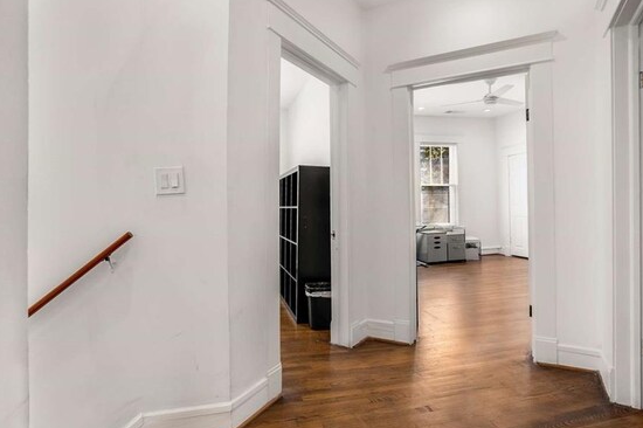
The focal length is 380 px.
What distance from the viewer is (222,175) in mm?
1869

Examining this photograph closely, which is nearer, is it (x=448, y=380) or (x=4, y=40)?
(x=4, y=40)

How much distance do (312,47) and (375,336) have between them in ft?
7.53

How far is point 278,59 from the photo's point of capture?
7.49 ft

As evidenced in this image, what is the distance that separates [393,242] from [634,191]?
63.1 inches

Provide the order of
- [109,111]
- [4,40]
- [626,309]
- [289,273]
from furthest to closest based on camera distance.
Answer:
[289,273]
[626,309]
[109,111]
[4,40]

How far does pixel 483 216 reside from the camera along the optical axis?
7987 mm

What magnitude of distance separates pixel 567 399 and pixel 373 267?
5.14 feet

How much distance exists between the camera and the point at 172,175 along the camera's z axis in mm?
1810

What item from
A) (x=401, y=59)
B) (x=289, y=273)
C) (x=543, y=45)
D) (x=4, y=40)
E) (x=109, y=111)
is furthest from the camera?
(x=289, y=273)

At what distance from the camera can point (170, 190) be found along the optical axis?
1812mm

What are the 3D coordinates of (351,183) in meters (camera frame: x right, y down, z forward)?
(0.24, -0.25, 3.07)

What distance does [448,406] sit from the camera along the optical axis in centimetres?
209

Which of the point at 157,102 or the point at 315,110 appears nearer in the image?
the point at 157,102

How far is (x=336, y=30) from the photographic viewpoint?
9.40ft

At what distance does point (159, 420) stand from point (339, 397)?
0.96 metres

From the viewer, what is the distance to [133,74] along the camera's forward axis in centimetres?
177

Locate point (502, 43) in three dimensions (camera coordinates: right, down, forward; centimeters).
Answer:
(130, -122, 274)

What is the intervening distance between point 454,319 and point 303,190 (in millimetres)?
1918

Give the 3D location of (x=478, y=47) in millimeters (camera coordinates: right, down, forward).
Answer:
(1161, -1228, 2808)

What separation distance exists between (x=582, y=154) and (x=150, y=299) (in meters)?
2.71

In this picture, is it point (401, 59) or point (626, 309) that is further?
point (401, 59)

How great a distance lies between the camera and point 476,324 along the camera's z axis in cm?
349
